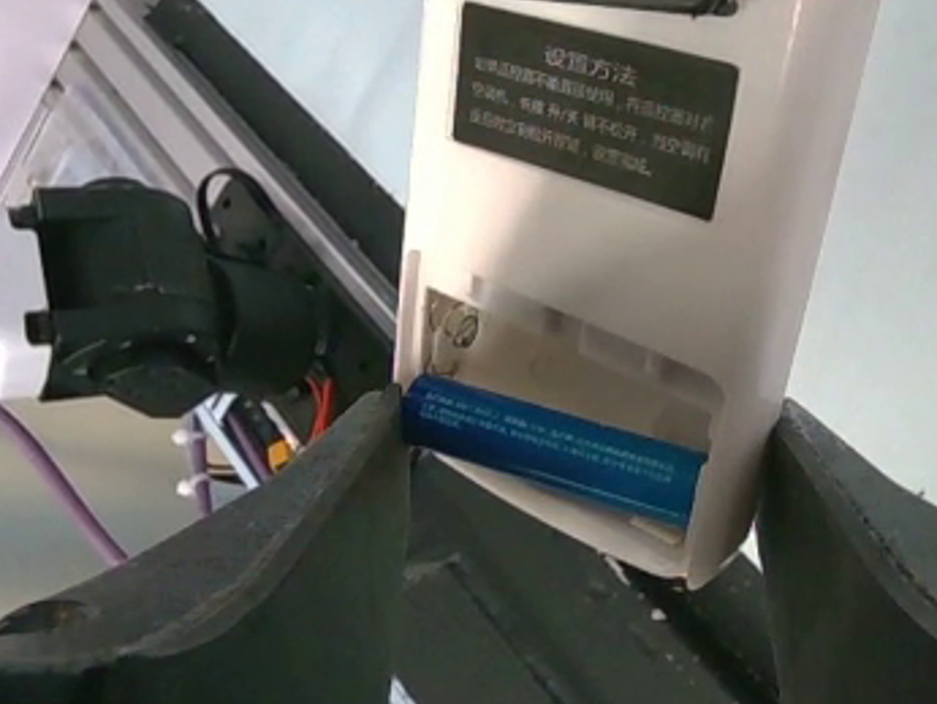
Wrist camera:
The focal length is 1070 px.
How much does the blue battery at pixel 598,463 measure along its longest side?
3.9 centimeters.

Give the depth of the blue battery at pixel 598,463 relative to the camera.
12.8 centimeters.

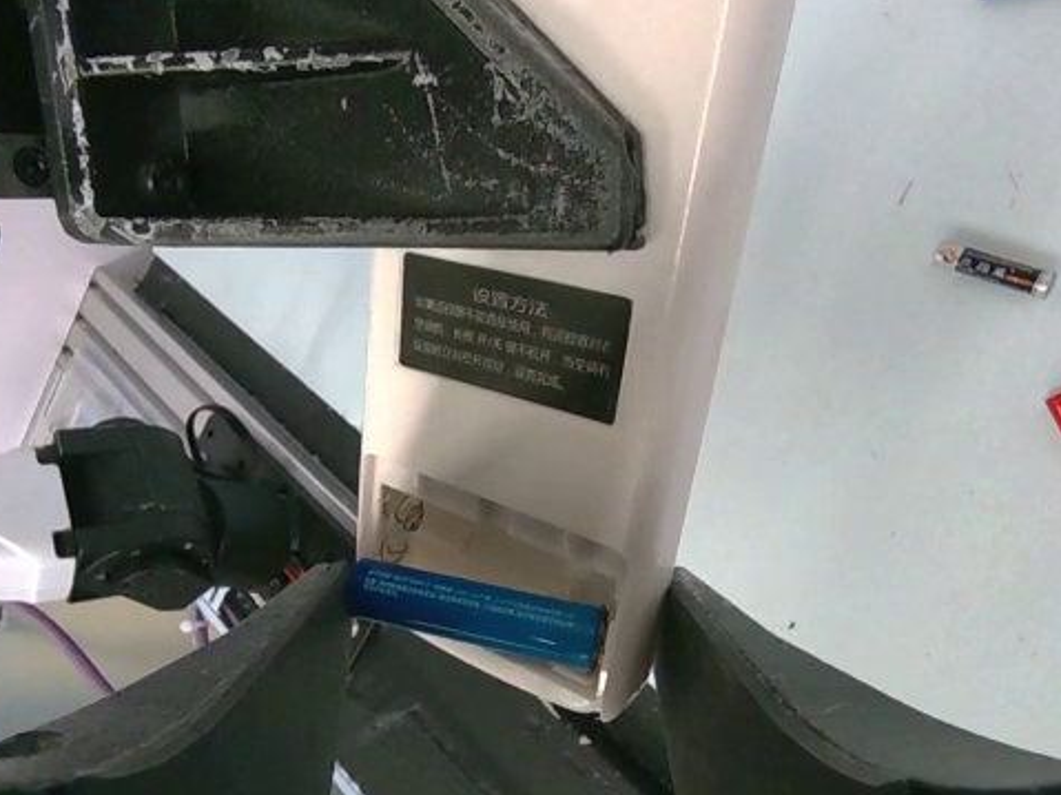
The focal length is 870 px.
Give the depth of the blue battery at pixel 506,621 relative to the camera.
13.2 centimeters.

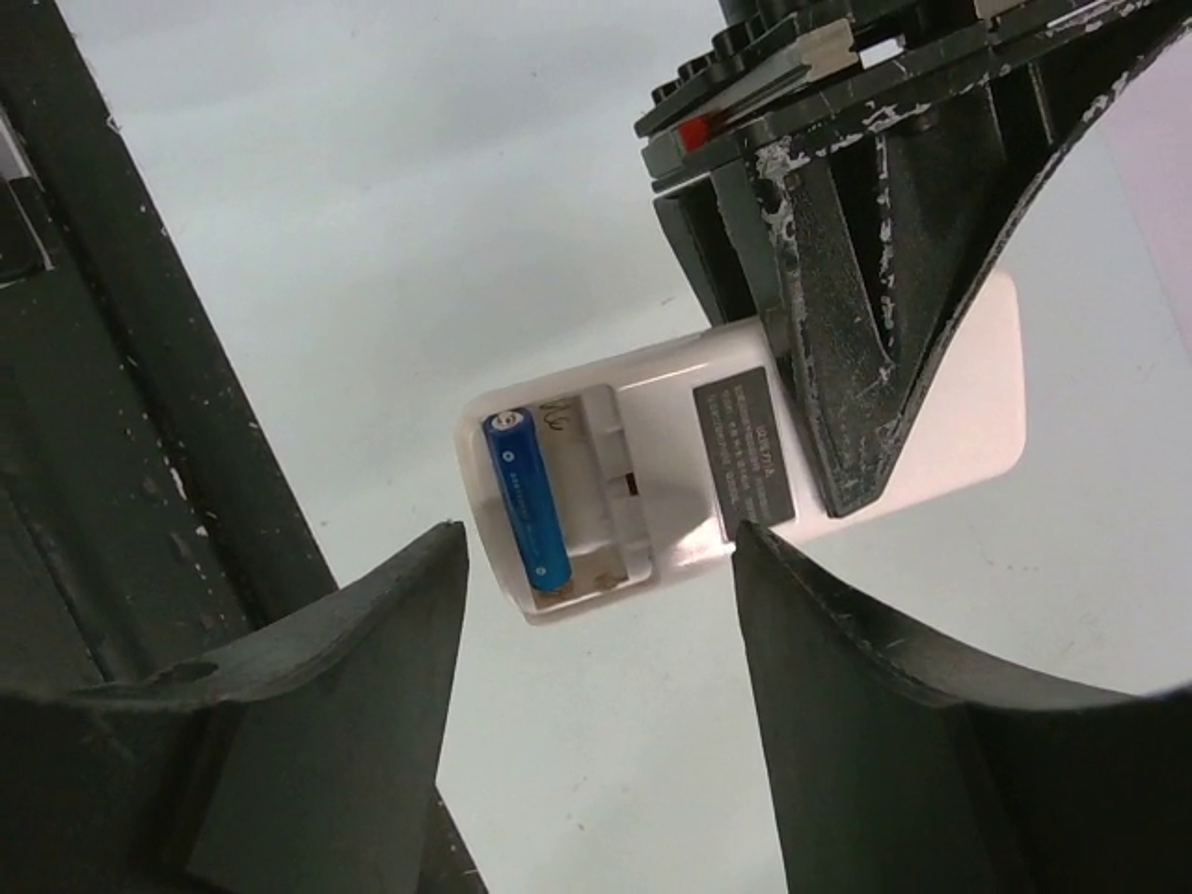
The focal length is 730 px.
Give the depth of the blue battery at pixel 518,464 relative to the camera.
16.1 centimeters.

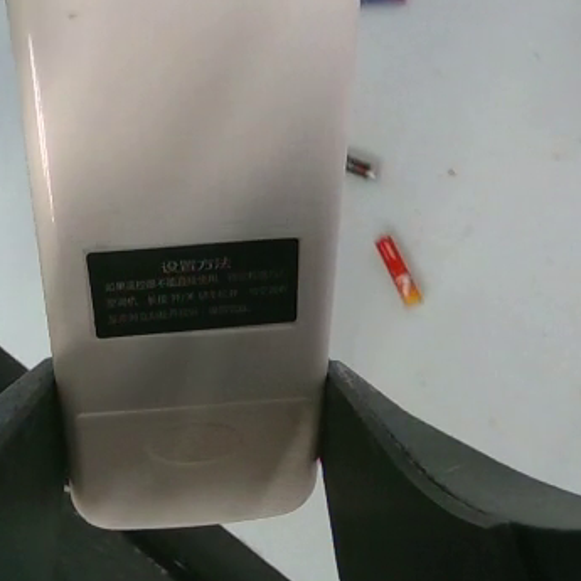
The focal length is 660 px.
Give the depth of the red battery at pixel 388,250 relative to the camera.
37.9 centimeters.

